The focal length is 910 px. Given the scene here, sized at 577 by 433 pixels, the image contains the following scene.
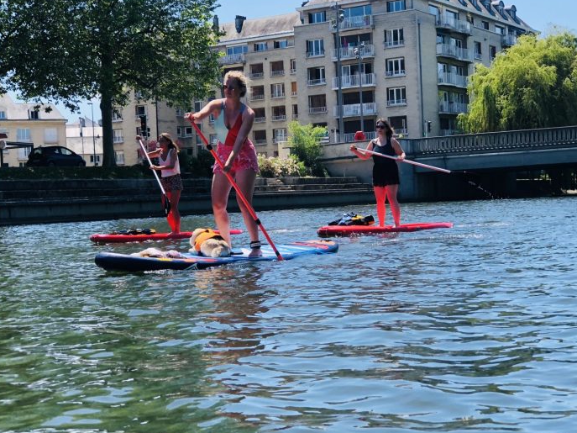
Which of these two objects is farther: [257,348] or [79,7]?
[79,7]

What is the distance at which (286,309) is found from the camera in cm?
765

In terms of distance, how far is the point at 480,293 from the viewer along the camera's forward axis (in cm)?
829

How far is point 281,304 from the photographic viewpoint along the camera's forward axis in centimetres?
795

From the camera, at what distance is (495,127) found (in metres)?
61.5

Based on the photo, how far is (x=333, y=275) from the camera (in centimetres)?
1023

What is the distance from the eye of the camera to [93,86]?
144 feet

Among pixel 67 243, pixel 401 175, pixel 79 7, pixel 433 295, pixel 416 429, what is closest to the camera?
pixel 416 429

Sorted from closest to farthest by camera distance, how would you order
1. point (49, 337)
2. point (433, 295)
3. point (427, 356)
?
point (427, 356), point (49, 337), point (433, 295)

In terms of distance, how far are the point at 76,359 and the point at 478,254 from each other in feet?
24.5

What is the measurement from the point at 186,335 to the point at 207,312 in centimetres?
107

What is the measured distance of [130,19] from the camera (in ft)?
143

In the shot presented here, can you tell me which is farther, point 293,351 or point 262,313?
point 262,313

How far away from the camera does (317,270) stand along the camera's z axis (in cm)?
1084

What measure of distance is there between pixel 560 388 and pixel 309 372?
1389 mm

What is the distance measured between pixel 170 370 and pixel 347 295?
3.25 meters

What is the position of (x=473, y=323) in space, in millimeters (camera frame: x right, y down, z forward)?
(1353, 781, 6644)

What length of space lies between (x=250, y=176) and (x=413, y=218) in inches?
566

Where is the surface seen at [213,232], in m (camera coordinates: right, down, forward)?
(-1.00, 0.21, 12.14)

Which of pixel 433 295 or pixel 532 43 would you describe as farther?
pixel 532 43

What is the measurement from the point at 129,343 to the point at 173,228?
11.6 metres

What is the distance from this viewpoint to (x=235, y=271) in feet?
35.6

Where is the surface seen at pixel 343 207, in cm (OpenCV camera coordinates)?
(285, -48, 4743)
